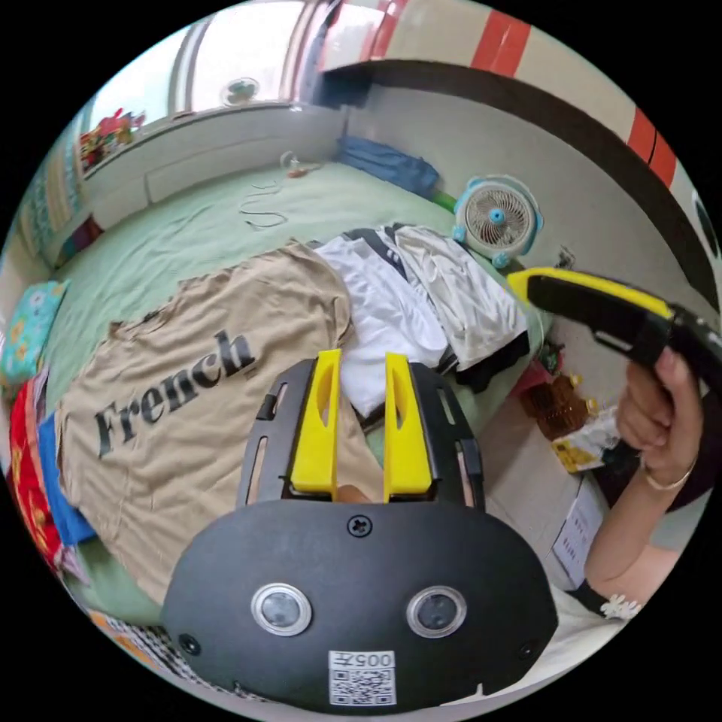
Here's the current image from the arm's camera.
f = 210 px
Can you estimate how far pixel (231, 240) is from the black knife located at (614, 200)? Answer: I don't see the black knife anywhere in the frame.
how far away is pixel (398, 213) from the camera in this shot Answer: 39.0 inches
Where in the image can you see a beige short sleeve? Answer: (187, 420)
